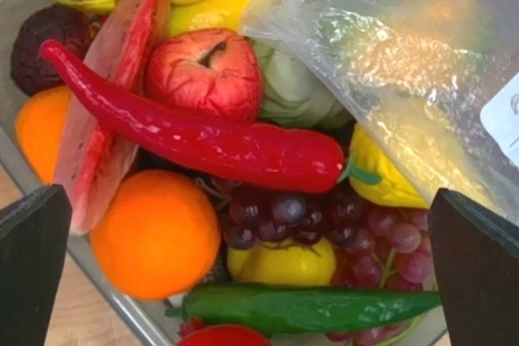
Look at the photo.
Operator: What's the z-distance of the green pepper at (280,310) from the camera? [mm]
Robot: around 368 millimetres
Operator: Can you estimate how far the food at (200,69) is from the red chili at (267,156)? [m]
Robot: around 0.063 metres
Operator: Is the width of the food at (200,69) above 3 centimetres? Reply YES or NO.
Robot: YES
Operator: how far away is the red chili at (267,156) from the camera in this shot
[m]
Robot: around 0.326 metres
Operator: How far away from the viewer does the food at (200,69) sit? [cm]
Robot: around 35.1 centimetres
